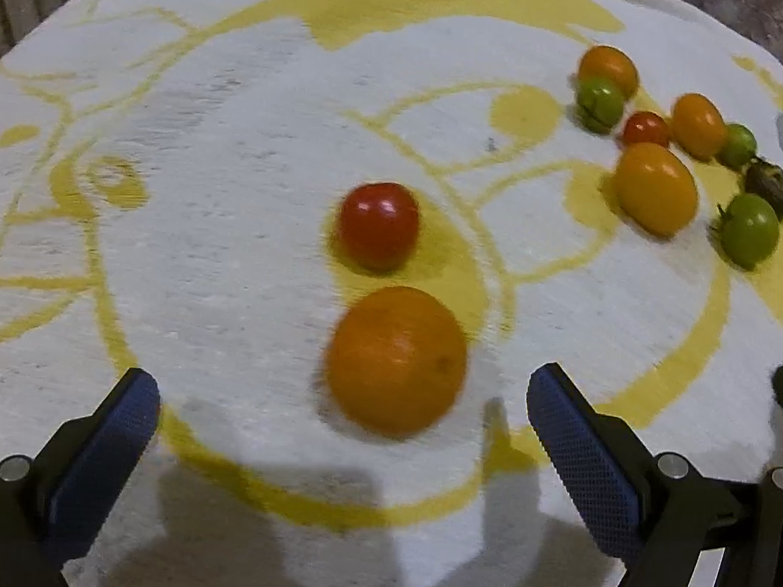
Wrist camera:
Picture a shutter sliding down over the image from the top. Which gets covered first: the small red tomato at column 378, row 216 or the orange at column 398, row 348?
the small red tomato

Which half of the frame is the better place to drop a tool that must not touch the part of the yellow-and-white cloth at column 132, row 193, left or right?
right

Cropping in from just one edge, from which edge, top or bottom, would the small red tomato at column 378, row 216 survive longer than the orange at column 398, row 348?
bottom

